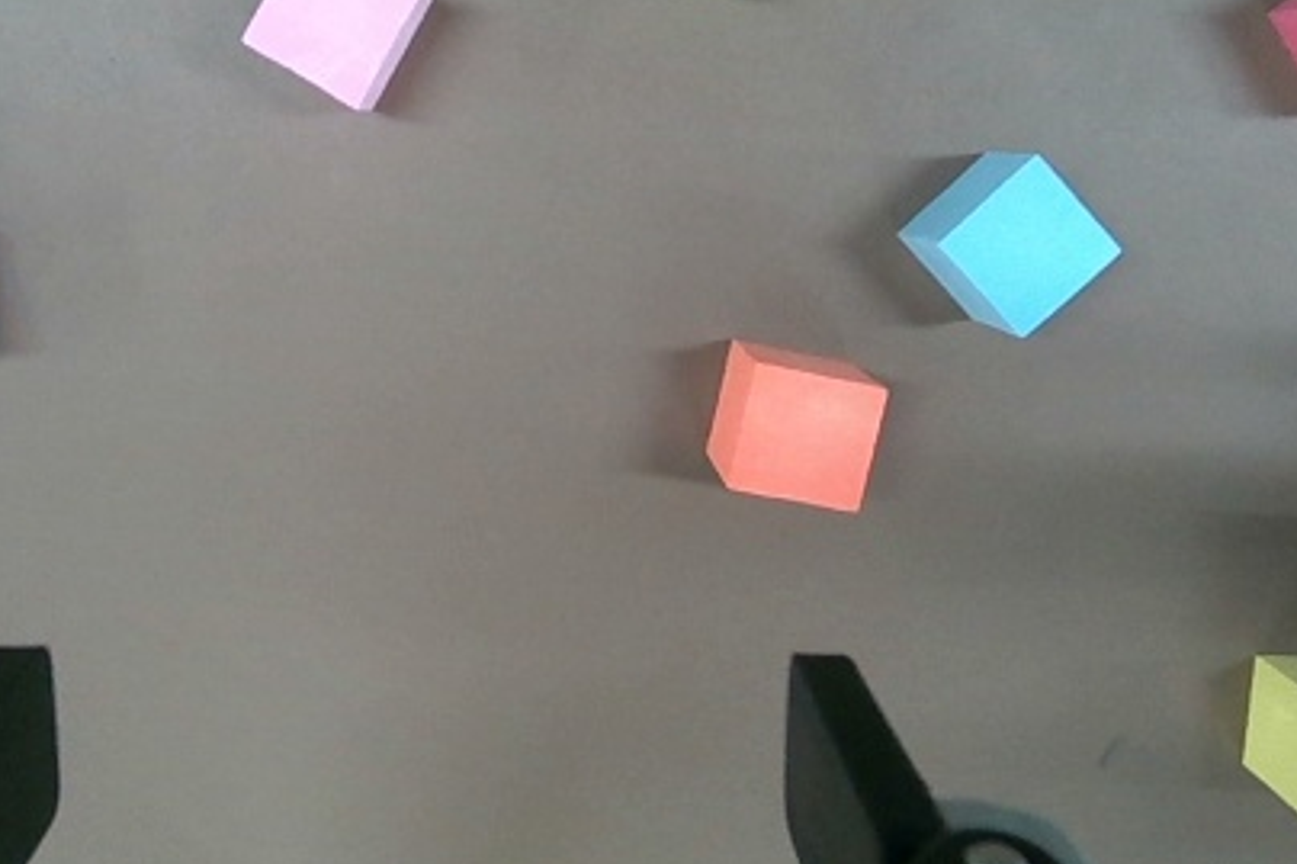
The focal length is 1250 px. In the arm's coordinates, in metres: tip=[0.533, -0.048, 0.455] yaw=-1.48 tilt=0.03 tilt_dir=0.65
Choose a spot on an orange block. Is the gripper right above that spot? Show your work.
Orange block: pixel (797, 415)
Where the gripper would land: (492, 318)
Error right in the picture ≈ 0.140 m
Error up in the picture ≈ -0.040 m
Picture right, in the arm's axes = (cos(yaw), sin(yaw)) = (cos(-1.48), sin(-1.48)) = (0.091, -0.996)
Picture up, in the arm's axes = (-sin(yaw), cos(yaw)) = (0.996, 0.091)
Move = error right × picture right + error up × picture up = 0.140 × (0.091, -0.996) + (-0.040) × (0.996, 0.091) = (-0.027, -0.143) m
New position = tip + move = (0.533, -0.048) + (-0.027, -0.143) = (0.506, -0.191) m
Length of the move = √((-0.027)² + (-0.143)²) = 0.146 m
Lined up (within 0.02 m)? 0.146 ≥ 0.02, so no
